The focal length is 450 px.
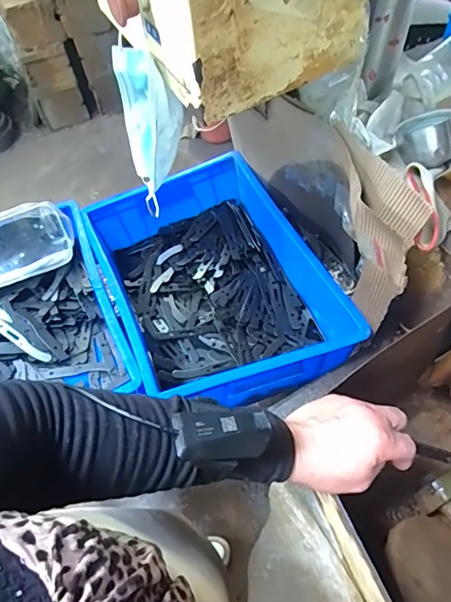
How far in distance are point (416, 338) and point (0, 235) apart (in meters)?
0.637

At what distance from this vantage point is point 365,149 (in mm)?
508

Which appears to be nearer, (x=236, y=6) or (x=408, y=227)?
(x=236, y=6)

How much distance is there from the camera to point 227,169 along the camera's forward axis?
0.798m

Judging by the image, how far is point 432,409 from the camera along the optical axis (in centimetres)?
64.9

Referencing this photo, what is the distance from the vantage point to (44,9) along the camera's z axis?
1663 millimetres

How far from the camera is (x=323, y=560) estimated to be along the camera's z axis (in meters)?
0.485

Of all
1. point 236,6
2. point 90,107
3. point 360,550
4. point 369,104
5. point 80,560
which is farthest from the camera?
point 90,107

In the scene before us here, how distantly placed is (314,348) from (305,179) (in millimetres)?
243

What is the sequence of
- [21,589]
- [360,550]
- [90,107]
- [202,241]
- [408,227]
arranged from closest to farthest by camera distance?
[21,589] < [360,550] < [408,227] < [202,241] < [90,107]

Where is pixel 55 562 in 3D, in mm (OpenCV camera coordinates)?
(-74, 114, 199)

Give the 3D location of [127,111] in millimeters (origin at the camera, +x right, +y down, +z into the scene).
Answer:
(-120, -231, 535)

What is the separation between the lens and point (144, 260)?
796mm

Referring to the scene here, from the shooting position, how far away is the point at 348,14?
0.417 metres

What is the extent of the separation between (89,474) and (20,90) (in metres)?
2.334

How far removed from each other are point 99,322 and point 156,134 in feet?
1.240

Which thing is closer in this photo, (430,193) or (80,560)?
(80,560)

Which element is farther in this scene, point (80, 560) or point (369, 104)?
point (369, 104)

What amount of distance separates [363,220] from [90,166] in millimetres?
1729

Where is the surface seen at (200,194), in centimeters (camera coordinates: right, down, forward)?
(-4.7, -19.8, 82.1)

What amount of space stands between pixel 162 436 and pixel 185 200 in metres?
0.564

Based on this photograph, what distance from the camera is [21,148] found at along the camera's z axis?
196.8cm

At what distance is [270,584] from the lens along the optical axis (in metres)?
0.566
